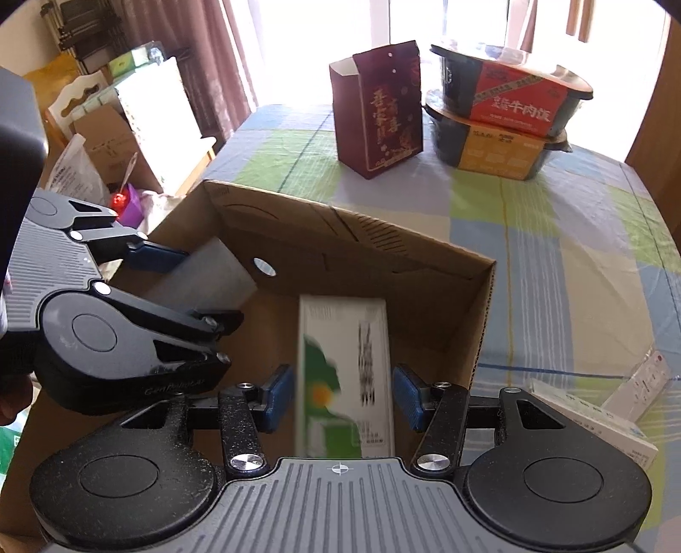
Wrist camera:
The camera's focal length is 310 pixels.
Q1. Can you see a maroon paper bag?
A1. yes

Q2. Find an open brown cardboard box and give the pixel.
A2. <483, 298>

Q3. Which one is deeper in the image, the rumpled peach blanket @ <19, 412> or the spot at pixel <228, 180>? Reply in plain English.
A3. I can't answer that: there isn't a rumpled peach blanket in the photo.

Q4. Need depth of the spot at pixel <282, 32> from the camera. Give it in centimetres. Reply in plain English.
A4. The distance from the camera to the spot at pixel <282, 32> is 113.1 centimeters.

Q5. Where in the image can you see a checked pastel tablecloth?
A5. <532, 221>

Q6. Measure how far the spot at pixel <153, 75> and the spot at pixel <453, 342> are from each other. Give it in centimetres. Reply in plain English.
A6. Measured in 3D, the distance from the spot at pixel <153, 75> to the spot at pixel <453, 342> is 116.9 centimeters.

